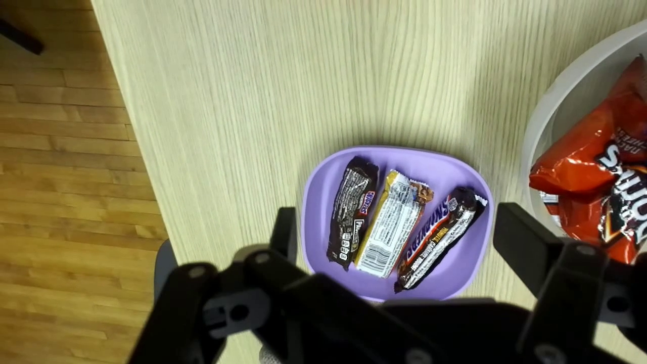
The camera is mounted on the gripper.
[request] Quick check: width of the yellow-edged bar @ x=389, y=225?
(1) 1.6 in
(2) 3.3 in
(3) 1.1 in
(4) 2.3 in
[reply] (1)
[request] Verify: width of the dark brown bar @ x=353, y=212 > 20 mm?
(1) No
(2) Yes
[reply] (2)
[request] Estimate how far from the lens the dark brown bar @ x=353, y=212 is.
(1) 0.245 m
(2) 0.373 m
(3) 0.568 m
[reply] (2)
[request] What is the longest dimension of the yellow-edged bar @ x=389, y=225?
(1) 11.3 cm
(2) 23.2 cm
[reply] (1)
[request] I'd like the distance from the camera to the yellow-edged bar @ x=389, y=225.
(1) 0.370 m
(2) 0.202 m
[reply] (1)
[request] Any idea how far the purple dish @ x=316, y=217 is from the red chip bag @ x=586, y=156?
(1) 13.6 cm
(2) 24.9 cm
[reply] (2)
